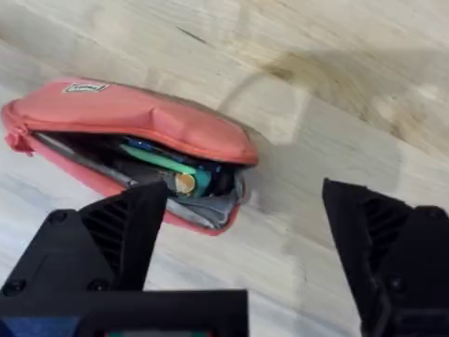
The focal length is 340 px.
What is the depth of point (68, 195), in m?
0.39
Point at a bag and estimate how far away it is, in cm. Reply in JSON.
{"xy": [61, 127], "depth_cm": 27.4}
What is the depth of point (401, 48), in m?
0.32
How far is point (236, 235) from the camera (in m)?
0.38
